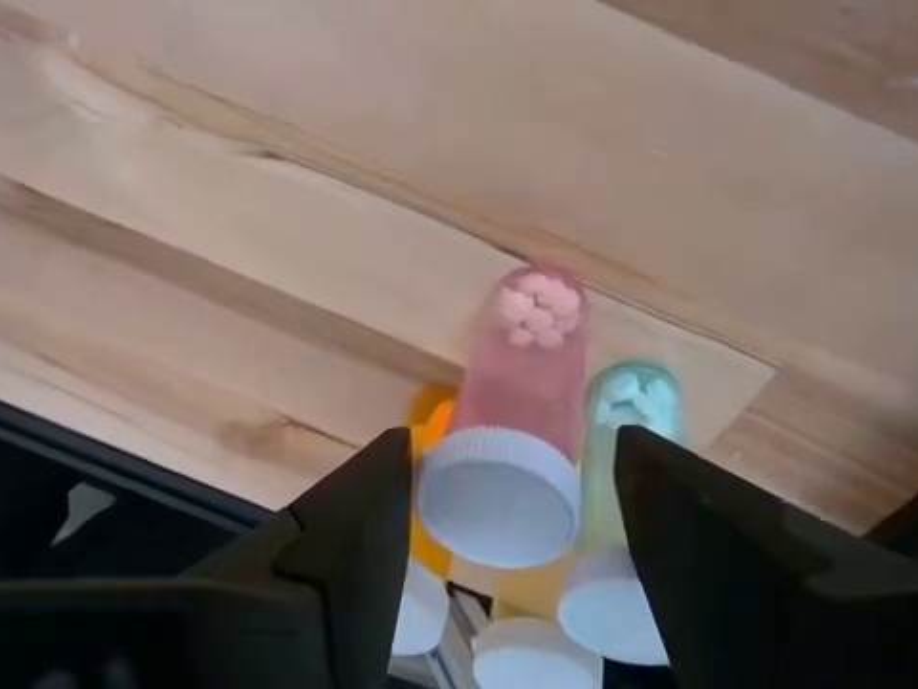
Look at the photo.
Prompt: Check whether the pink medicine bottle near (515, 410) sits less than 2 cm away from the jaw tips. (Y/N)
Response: Y

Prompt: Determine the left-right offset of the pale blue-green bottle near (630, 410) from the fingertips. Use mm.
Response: 29 mm right

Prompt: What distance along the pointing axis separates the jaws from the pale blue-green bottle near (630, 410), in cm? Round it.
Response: 4 cm

